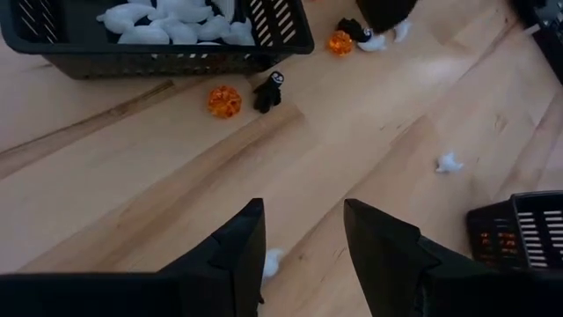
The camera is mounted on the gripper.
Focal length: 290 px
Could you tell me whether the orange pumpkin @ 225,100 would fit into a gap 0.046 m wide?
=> Yep
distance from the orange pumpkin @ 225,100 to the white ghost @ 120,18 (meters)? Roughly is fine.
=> roughly 0.08 m
